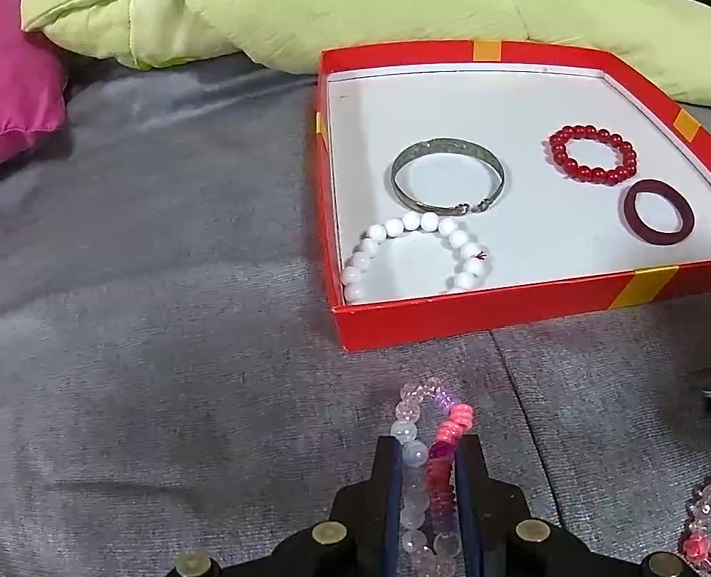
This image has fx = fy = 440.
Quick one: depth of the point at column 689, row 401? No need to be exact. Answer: The depth is 14 cm.
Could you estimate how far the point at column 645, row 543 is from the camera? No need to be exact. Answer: The point at column 645, row 543 sits about 11 cm away.
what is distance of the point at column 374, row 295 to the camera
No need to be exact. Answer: Its depth is about 19 cm.
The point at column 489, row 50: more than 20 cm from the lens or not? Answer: Yes.
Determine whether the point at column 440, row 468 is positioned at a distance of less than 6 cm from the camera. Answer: No.
